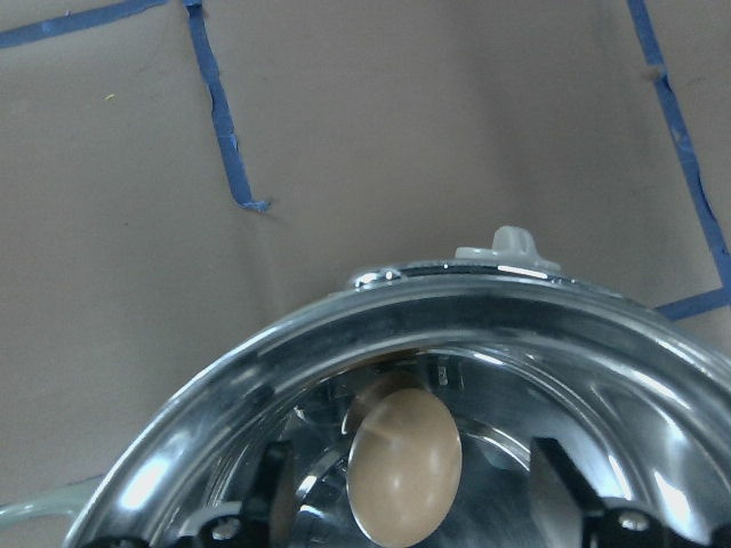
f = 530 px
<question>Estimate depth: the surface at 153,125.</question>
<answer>29.7 cm or so.</answer>
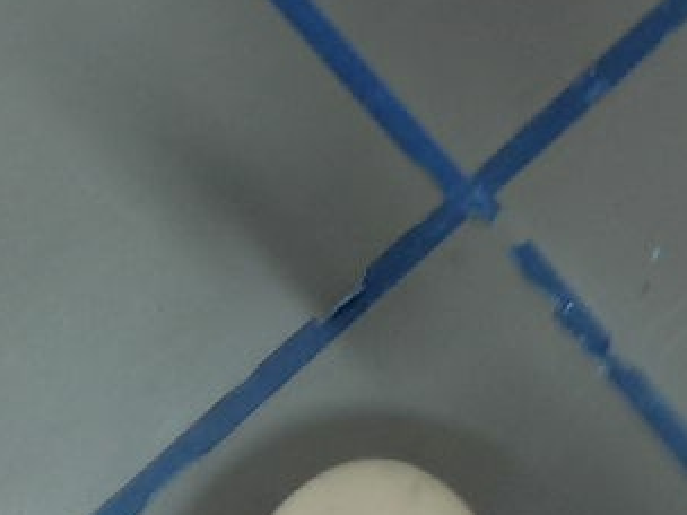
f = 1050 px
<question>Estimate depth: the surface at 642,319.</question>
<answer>34.2 cm or so.</answer>
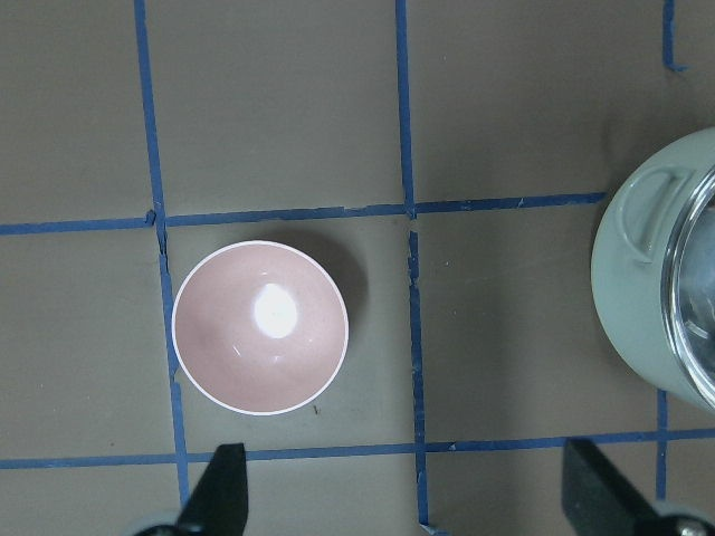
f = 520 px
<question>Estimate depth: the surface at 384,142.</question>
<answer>48.5 cm or so.</answer>
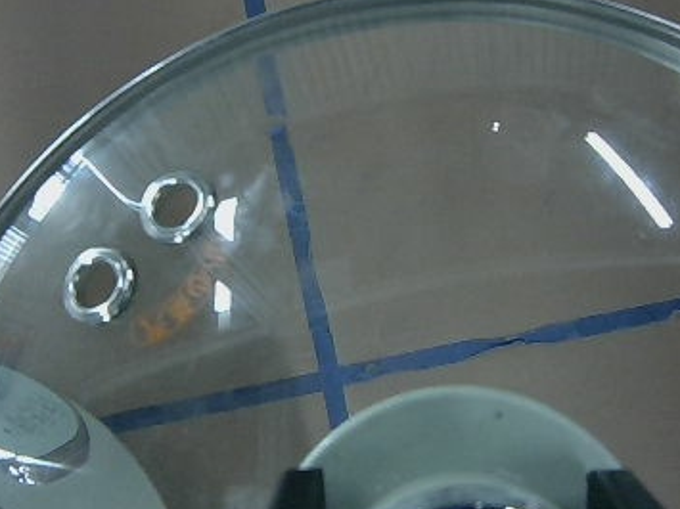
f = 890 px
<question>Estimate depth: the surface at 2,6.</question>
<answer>44.0 cm or so.</answer>
